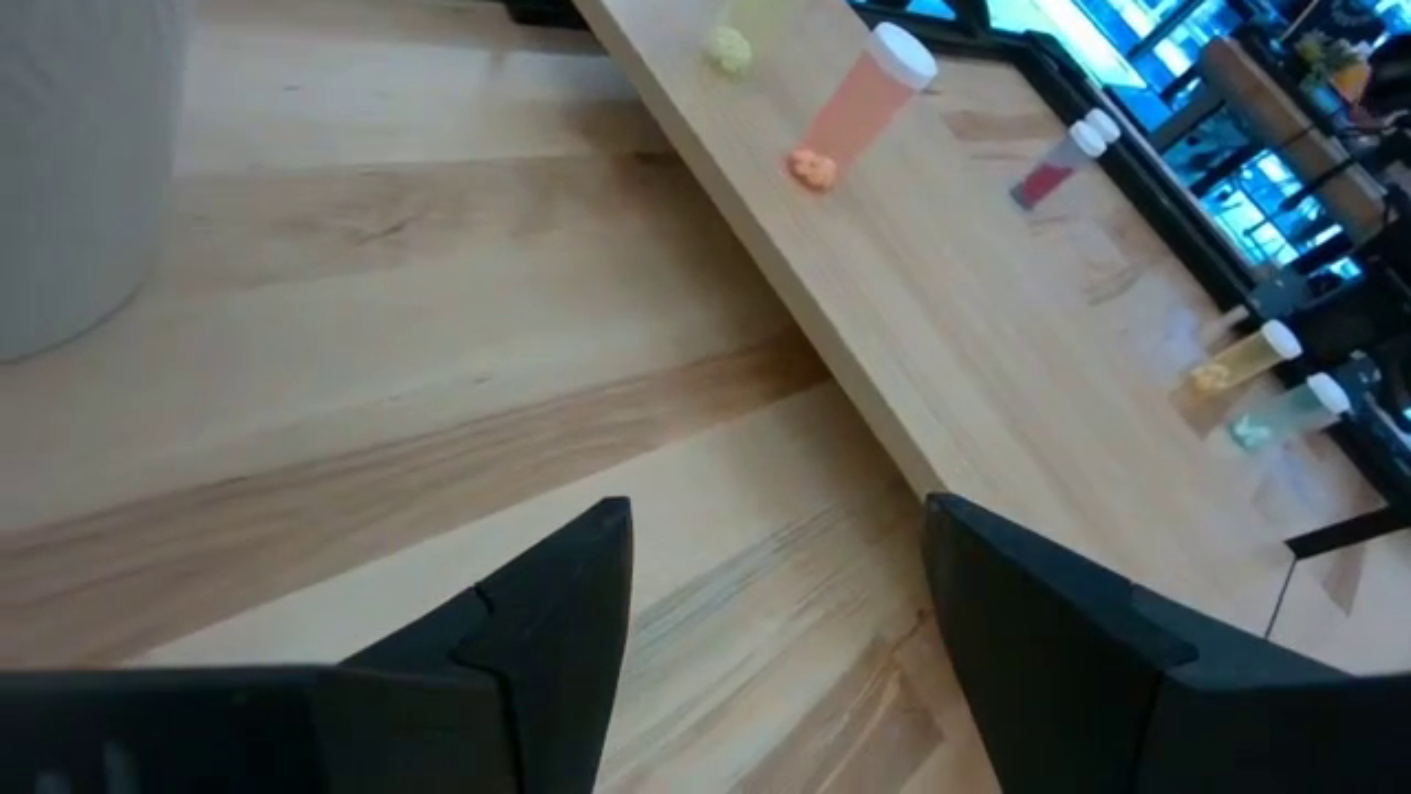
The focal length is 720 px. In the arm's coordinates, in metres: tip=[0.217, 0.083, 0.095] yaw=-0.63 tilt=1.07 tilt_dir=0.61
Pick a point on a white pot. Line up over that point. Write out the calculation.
White pot: at (91, 51)
Where the gripper would land: (537, 688)
Error right in the image ≈ -0.123 m
Error up in the image ≈ 0.079 m
Image right, in the arm's axes = (cos(yaw), sin(yaw)) = (cos(-0.63), sin(-0.63)) = (0.808, -0.589)
Image up, in the arm's axes = (-sin(yaw), cos(yaw)) = (0.589, 0.808)
Move = error right · image right + error up · image up = -0.123 · (0.808, -0.589) + 0.079 · (0.589, 0.808) = (-0.053, 0.136) m
New position = tip + move = (0.217, 0.083) + (-0.053, 0.136) = (0.164, 0.219) m
Length of the move = √((-0.053)² + 0.136²) = 0.146 m
Lined up before the move (within 0.02 m)? 0.146 ≥ 0.02, so no
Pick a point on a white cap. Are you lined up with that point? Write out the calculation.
White cap: at (905, 56)
Where the gripper would land: (537, 688)
Error right in the image ≈ 0.064 m
Error up in the image ≈ 0.197 m
Image right, in the arm's axes = (cos(yaw), sin(yaw)) = (cos(-0.63), sin(-0.63)) = (0.808, -0.589)
Image up, in the arm's axes = (-sin(yaw), cos(yaw)) = (0.589, 0.808)
Move = error right · image right + error up · image up = 0.064 · (0.808, -0.589) + 0.197 · (0.589, 0.808) = (0.168, 0.121) m
New position = tip + move = (0.217, 0.083) + (0.168, 0.121) = (0.385, 0.204) m
Length of the move = √(0.168² + 0.121²) = 0.207 m
Lined up (within 0.02 m)? 0.207 ≥ 0.02, so no
